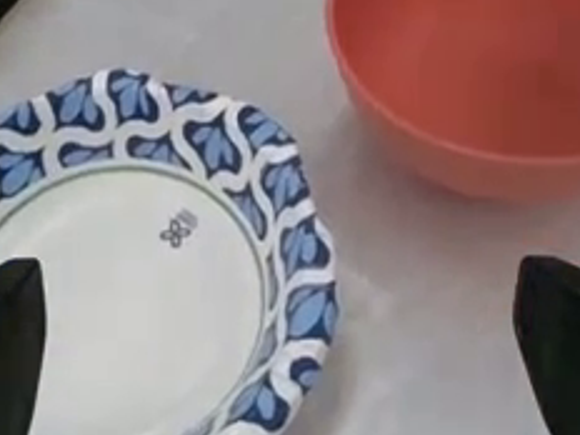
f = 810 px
The distance between the lens and the spot at (531, 1) is 38.4 centimetres.
The distance from the camera to the spot at (321, 101) comes out to 39.6 centimetres.
In camera coordinates, the spot at (433, 73) has a depth of 38.5 centimetres.
distance from the spot at (321, 101) to the spot at (291, 103) is roughly 1.5 centimetres
Looking through the camera, the spot at (173, 103) is about 33.7 centimetres away.
From the look of it, the spot at (218, 68) is 41.0 centimetres from the camera.
The distance from the camera to the spot at (493, 386) comes out to 32.6 centimetres.
A string stretched from the spot at (433, 73) to the spot at (493, 386) would measure 14.5 centimetres.
